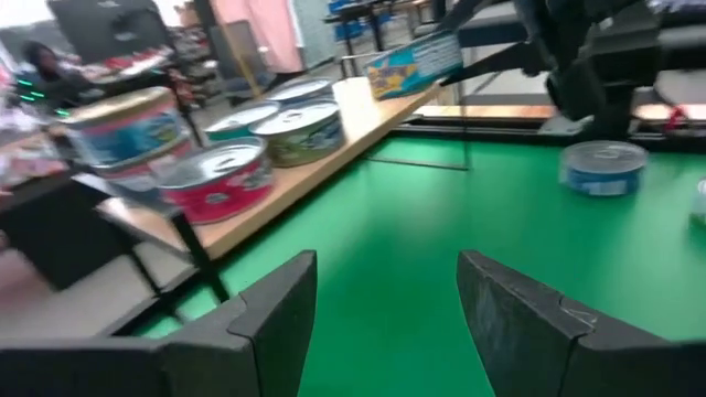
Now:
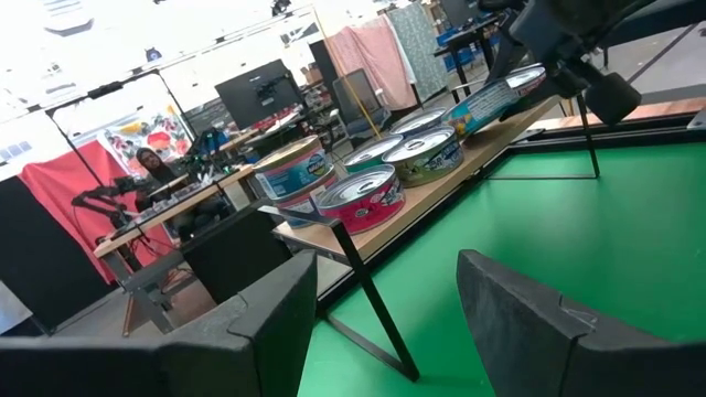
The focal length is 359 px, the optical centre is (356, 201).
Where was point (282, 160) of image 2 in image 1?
[111, 116]
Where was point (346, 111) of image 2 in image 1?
[225, 65]
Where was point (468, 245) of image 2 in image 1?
[343, 230]
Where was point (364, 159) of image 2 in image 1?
[231, 126]
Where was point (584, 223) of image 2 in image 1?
[453, 214]
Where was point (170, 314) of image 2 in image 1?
out of view
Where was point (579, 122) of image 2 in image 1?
[456, 113]
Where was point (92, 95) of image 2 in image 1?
out of view
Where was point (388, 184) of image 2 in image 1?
[254, 164]
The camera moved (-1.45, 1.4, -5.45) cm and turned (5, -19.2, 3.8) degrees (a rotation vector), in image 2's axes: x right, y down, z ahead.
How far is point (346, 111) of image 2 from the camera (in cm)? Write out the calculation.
Match in image 1: (225, 65)
Lens distortion: small
Corrected for the turn = (225, 65) rotated by (-5, 19.2, -3.8) degrees = (346, 112)
Shift in y = 112 - 111 = 1 px, too small to triangulate
Depth by eye ≈ 418.0 cm
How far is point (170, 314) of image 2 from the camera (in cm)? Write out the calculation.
Match in image 1: out of view, so can't triangulate
Depth by eye ≈ 300.7 cm
